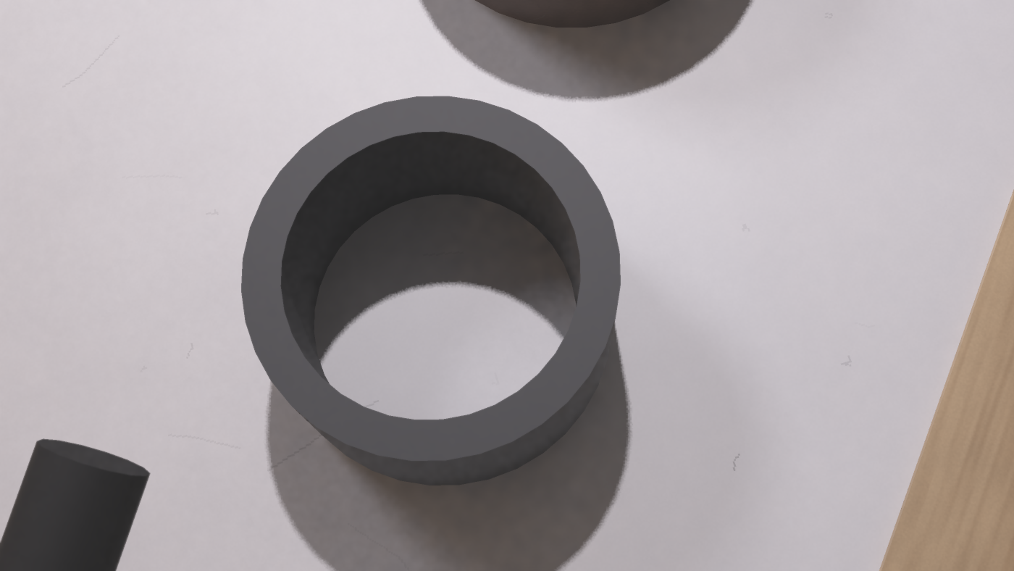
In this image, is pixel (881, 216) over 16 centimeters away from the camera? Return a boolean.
True

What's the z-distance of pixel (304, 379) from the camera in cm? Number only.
32.0

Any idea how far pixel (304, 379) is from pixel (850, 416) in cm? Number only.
15.3

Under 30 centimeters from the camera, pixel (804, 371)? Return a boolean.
False

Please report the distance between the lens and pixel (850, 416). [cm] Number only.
36.1

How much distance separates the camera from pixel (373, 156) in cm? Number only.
34.3

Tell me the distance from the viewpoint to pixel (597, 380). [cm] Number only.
35.3

